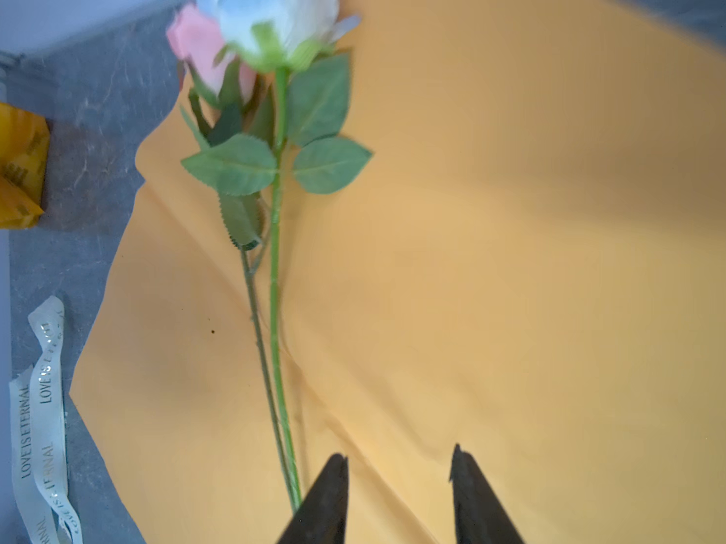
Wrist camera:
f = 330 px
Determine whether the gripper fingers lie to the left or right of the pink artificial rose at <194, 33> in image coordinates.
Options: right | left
right
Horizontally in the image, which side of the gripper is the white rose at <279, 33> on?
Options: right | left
left
